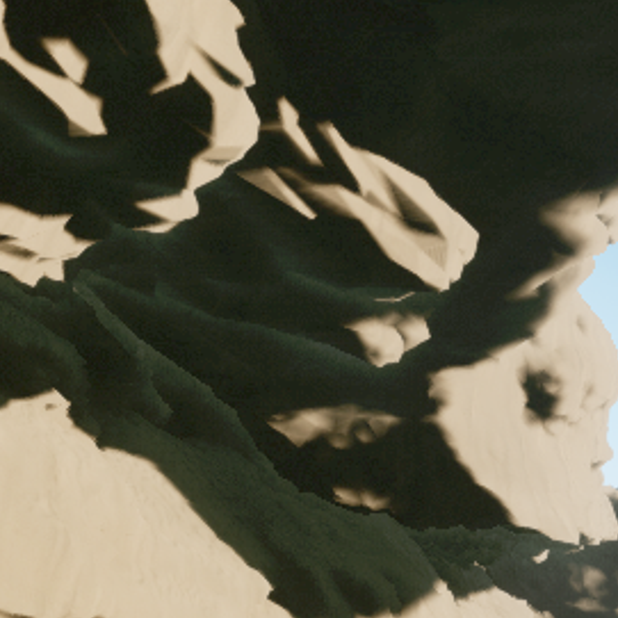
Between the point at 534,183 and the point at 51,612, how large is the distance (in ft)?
52.2

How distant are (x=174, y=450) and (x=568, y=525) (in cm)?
1342

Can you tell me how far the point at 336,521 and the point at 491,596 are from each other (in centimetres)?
2321

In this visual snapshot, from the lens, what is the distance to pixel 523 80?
775 inches

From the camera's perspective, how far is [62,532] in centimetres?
1425

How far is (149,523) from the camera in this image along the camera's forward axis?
19.3 meters

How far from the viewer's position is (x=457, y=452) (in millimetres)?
23409

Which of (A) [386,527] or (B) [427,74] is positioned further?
(A) [386,527]

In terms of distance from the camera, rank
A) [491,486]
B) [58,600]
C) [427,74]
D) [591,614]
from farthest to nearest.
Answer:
[591,614], [491,486], [427,74], [58,600]

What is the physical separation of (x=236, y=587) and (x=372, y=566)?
29.7 ft

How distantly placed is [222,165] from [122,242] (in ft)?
15.0

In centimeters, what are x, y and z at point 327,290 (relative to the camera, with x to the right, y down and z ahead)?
(67, -56, 2104)

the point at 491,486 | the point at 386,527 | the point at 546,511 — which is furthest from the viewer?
the point at 386,527

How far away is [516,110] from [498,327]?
27.2 ft

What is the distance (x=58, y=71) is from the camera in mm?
11064

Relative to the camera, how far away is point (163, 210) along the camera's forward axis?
48.8 feet

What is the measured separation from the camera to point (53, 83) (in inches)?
427

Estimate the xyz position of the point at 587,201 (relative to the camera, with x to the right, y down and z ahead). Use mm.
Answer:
(8838, -3388, 21832)

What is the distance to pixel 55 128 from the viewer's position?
11904 mm

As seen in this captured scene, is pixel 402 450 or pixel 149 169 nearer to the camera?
pixel 149 169

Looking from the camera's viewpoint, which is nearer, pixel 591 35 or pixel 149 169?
pixel 149 169

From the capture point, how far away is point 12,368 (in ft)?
59.1

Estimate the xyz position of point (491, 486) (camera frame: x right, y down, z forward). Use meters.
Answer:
(5.82, 5.53, 22.45)
